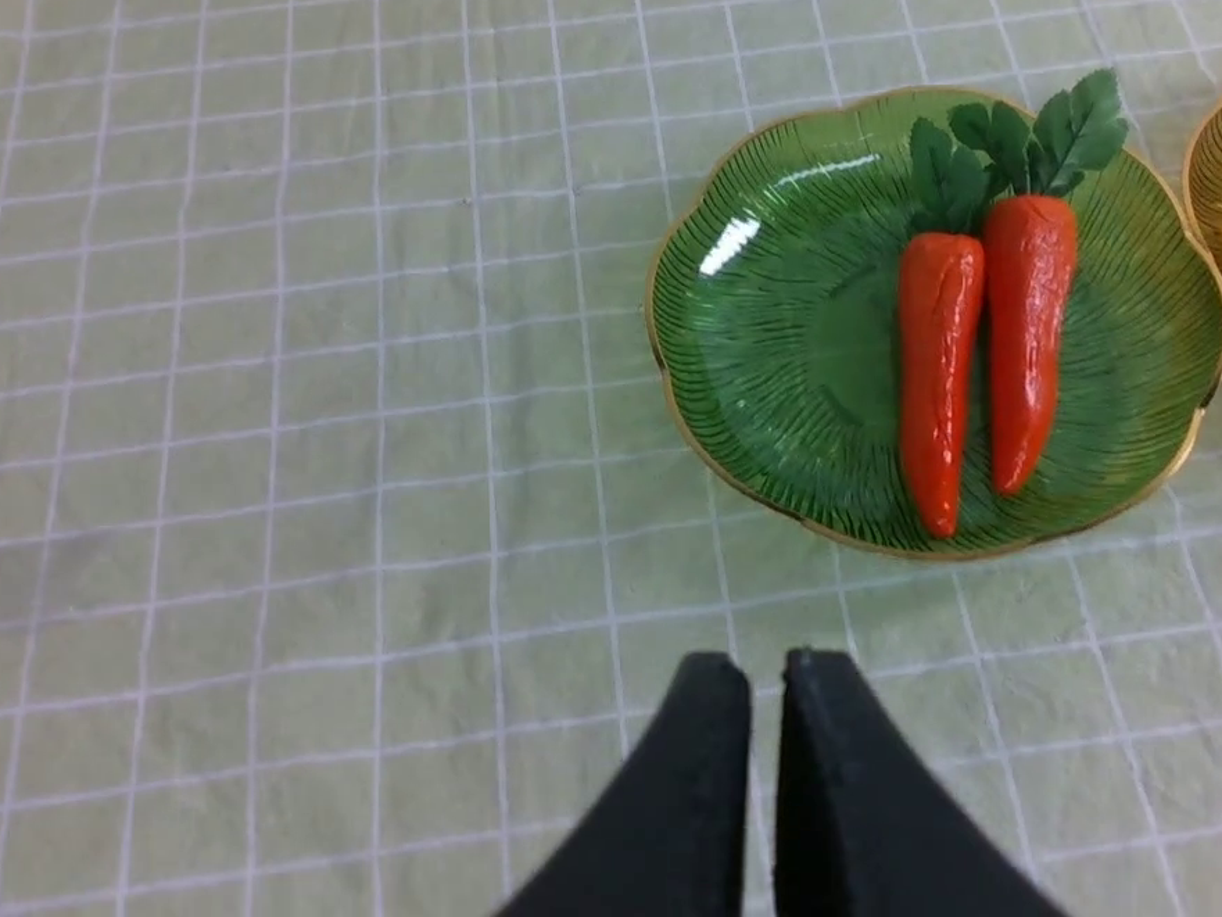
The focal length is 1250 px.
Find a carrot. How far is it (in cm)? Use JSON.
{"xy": [939, 260], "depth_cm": 54.3}
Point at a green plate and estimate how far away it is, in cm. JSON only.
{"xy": [780, 255], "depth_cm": 59.0}
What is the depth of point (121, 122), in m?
0.662
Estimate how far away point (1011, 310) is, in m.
0.538
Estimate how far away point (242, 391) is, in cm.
57.7
